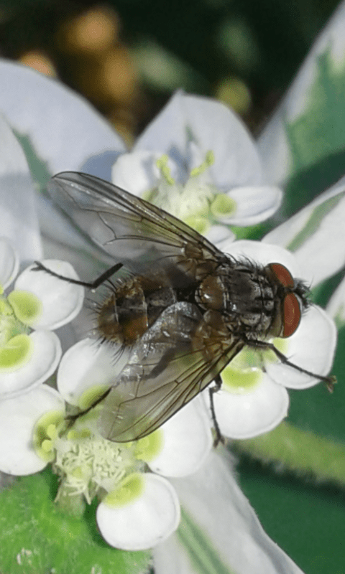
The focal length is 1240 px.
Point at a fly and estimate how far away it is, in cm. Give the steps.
Location: (172, 305)
Edge pixels: (71, 171), (218, 434)
Apparent size = sqrt((218 - 71)^2 + (434 - 171)^2) = 301 px
Physical size: about 1.3 cm
Depth = focal length * physical size / apparent size = 1240 * 1.3 / 301 = 5.4 cm
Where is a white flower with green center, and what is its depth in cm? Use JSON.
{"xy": [199, 168], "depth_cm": 5.8}
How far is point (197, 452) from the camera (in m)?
0.05
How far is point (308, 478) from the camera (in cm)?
5.5
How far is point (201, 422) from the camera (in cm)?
5.0
